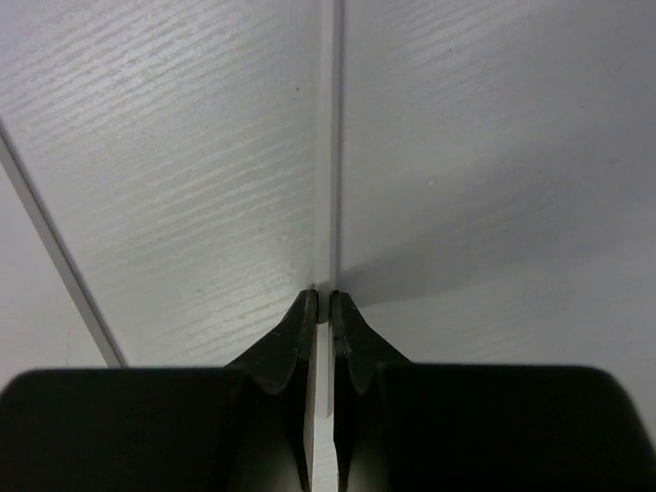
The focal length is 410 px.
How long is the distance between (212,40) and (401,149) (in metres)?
0.065

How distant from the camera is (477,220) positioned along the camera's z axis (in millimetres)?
134

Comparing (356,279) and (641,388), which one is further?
(356,279)

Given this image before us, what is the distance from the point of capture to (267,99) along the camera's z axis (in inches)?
4.88

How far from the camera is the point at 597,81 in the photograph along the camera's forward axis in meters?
0.115

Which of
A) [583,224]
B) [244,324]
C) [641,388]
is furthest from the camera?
[244,324]

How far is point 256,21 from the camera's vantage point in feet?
0.379

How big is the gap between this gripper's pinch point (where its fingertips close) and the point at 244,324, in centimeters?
3.4

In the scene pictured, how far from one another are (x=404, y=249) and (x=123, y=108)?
0.103 m

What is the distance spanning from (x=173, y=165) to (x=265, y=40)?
0.164 ft

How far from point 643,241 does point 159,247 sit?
0.548 feet

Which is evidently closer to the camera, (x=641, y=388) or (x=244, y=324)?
(x=641, y=388)

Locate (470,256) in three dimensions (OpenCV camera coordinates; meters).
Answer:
(0.051, 0.004, 0.140)

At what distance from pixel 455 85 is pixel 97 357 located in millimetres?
172

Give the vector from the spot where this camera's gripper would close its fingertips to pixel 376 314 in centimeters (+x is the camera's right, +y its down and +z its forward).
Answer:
(2.0, 0.5, 0.2)

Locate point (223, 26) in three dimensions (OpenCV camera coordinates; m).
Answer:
(-0.029, -0.064, 0.117)

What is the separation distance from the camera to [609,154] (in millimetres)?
123

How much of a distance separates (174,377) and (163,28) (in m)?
0.118

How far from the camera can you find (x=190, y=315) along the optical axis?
0.158 meters

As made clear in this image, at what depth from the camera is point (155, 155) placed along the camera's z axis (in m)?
0.133

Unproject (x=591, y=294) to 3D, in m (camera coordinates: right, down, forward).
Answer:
(0.095, 0.018, 0.142)

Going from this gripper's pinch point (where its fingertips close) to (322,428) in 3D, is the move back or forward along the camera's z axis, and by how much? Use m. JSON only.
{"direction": "forward", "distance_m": 0.027}

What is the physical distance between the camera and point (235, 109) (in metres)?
0.126

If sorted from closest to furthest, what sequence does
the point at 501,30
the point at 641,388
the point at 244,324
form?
the point at 641,388, the point at 501,30, the point at 244,324

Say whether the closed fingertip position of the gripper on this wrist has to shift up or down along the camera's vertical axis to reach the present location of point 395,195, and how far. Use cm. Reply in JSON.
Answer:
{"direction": "up", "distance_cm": 3.7}

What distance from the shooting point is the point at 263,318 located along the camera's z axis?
15.5 cm

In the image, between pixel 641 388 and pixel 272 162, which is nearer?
pixel 641 388
